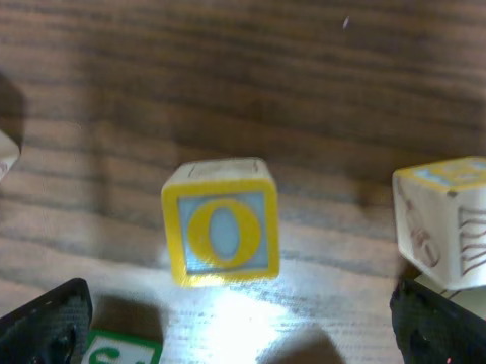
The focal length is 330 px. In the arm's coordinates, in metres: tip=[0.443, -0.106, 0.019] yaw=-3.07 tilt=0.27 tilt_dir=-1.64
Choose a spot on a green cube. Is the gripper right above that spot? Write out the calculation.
Green cube: pixel (118, 348)
Where the gripper would land: (233, 259)
Offset right in the picture ≈ -0.043 m
Offset up in the picture ≈ -0.035 m
Picture right, in the arm's axes = (cos(yaw), sin(yaw)) = (cos(-3.07), sin(-3.07)) = (-0.997, -0.072)
Picture up, in the arm's axes = (-sin(yaw), cos(yaw)) = (0.072, -0.997)
Move = offset right × picture right + offset up × picture up = -0.043 × (-0.997, -0.072) + (-0.035) × (0.072, -0.997) = (0.040, 0.038) m
New position = tip + move = (0.443, -0.106) + (0.040, 0.038) = (0.483, -0.068) m
Distance to move = √(0.040² + 0.038²) = 0.055 m
Lined up (within 0.02 m)? 0.055 ≥ 0.02, so no
